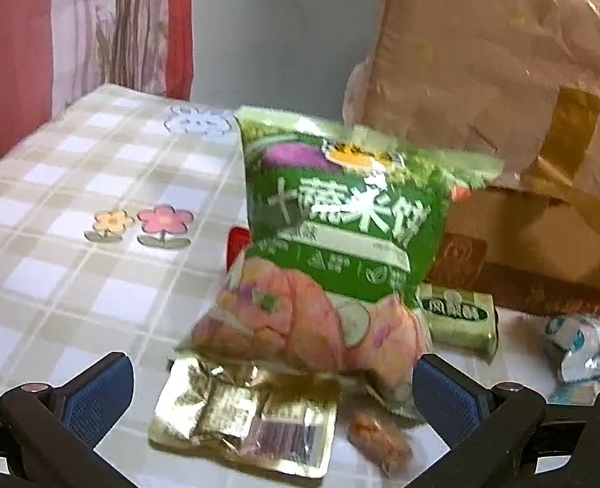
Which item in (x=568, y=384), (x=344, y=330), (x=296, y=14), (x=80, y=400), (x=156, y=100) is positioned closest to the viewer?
(x=80, y=400)

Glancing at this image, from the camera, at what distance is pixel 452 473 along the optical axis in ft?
0.23

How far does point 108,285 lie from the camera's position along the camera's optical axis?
296 mm

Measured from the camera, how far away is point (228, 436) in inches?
8.85

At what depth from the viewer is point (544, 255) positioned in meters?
0.30

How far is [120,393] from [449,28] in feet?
0.74

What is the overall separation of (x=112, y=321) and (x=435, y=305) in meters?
0.20

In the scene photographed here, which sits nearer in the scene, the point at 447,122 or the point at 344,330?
the point at 344,330

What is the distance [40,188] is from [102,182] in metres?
0.05

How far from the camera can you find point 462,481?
0.219 ft

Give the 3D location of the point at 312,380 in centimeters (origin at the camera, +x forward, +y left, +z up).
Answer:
(24.9, -0.7, -7.0)

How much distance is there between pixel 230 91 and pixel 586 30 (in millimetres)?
1151

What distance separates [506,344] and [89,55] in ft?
1.87

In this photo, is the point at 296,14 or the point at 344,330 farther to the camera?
the point at 296,14

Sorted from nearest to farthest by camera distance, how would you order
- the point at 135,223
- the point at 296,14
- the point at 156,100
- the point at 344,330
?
the point at 344,330
the point at 135,223
the point at 156,100
the point at 296,14

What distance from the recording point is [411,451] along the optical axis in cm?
23.0

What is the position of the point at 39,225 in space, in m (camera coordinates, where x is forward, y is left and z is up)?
(0.332, 0.193, 0.014)

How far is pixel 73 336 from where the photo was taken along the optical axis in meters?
0.26

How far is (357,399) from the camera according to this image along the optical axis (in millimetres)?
251

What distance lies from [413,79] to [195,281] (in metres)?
0.18

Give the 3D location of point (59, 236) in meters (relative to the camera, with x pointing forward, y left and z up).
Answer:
(0.326, 0.171, 0.005)

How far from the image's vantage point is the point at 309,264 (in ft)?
0.72
